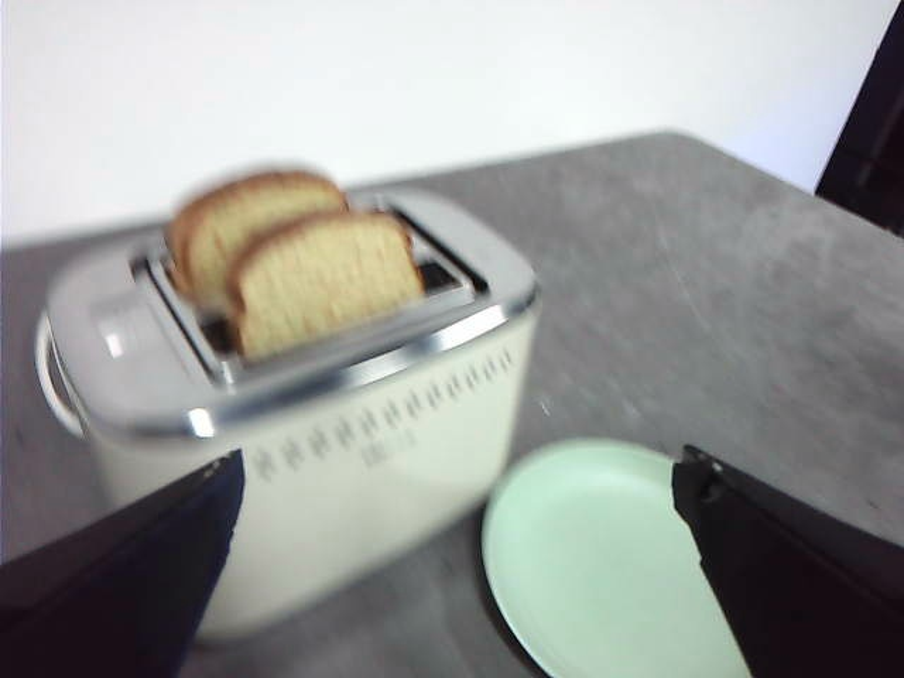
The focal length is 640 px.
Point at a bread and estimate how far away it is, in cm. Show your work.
Position in the image: (321, 274)
Edge pixels: (231, 305), (410, 245)
Span in pixels = sqrt((410 - 231)**2 + (305 - 245)**2) = 189 px
True span ~ 9.8 cm
Distance from the camera = focal length * true span / span in pixels = 640 * 9.8 / 189 = 33.2 cm
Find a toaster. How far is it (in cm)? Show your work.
Position in the image: (372, 431)
Edge pixels: (102, 482), (518, 253)
Span in pixels = sqrt((518 - 102)**2 + (482 - 253)**2) = 475 px
True span ~ 25.7 cm
Distance from the camera = focal length * true span / span in pixels = 640 * 25.7 / 475 = 34.6 cm
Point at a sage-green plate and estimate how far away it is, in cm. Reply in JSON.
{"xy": [601, 589], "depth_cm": 43.2}
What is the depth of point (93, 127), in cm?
64.4
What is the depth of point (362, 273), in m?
0.33
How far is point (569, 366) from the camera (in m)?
0.61
